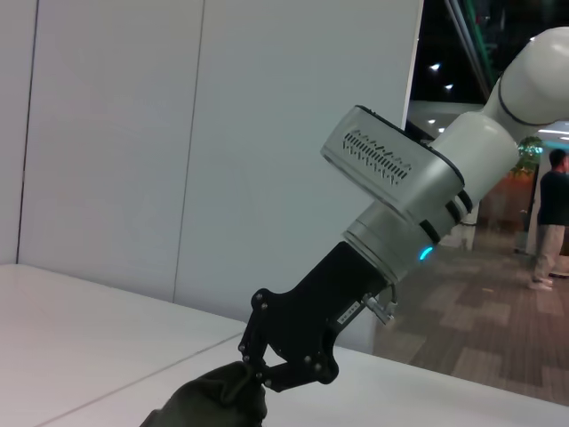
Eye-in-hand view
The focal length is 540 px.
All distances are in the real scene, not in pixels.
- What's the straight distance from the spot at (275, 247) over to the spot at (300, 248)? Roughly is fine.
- Approximately 5 cm.
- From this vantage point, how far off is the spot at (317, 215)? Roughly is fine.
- About 91 cm from the camera.
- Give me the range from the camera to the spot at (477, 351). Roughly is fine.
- Approximately 314 cm.
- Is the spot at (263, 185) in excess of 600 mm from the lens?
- Yes
